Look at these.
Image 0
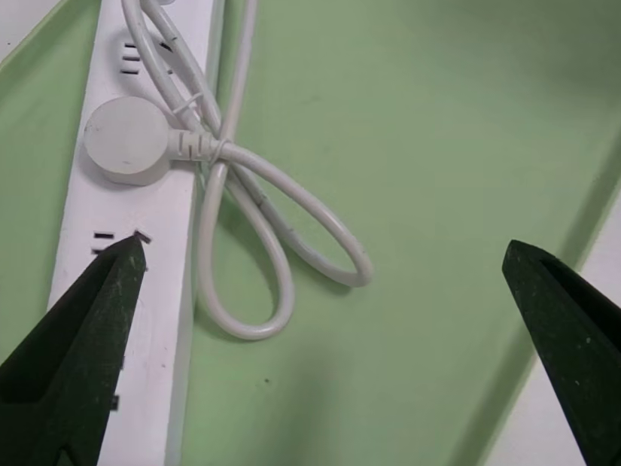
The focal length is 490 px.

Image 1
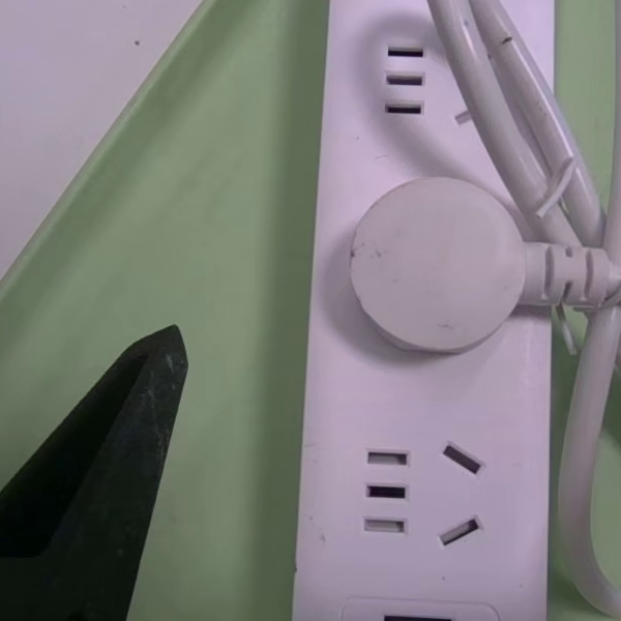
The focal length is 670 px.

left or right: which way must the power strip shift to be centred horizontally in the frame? Left.
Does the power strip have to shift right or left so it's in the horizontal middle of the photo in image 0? Right.
